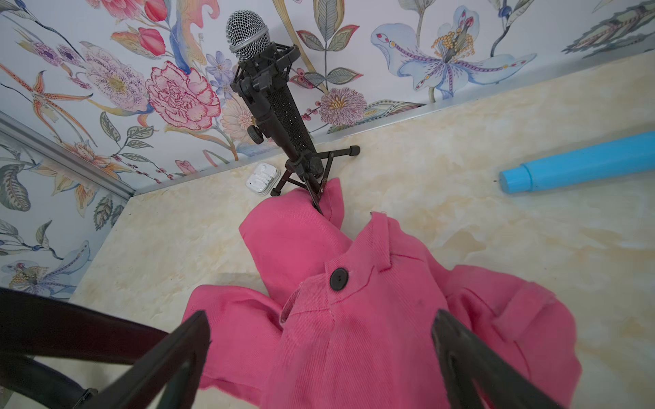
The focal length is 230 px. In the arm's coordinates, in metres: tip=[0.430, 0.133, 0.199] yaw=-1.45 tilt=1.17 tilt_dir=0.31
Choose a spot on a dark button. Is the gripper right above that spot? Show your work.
Dark button: at (335, 284)
Where the gripper would land: (394, 363)
Error right in the image ≈ -0.026 m
Error up in the image ≈ 0.046 m
Image right, in the arm's axes = (cos(yaw), sin(yaw)) = (cos(-1.45), sin(-1.45)) = (0.121, -0.993)
Image up, in the arm's axes = (-sin(yaw), cos(yaw)) = (0.993, 0.121)
Move = error right × image right + error up × image up = -0.026 × (0.121, -0.993) + 0.046 × (0.993, 0.121) = (0.043, 0.031) m
Goal = tip + move = (0.430, 0.133) + (0.043, 0.031) = (0.473, 0.164) m
Length of the move = √(0.043² + 0.031²) = 0.053 m
Lined up (within 0.02 m)? 0.053 ≥ 0.02, so no
